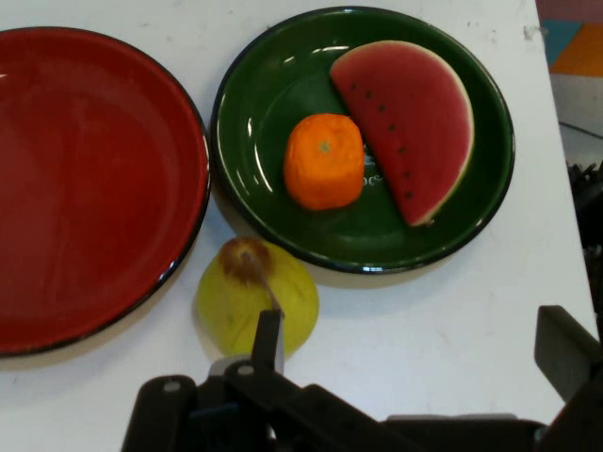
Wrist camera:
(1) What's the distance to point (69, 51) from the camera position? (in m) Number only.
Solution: 0.435
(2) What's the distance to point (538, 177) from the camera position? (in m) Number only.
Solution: 0.450
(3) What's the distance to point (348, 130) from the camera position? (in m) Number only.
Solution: 0.398
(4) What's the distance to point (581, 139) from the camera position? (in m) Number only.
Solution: 1.185
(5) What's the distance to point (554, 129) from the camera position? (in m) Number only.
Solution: 0.468
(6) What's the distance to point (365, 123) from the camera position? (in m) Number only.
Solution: 0.443
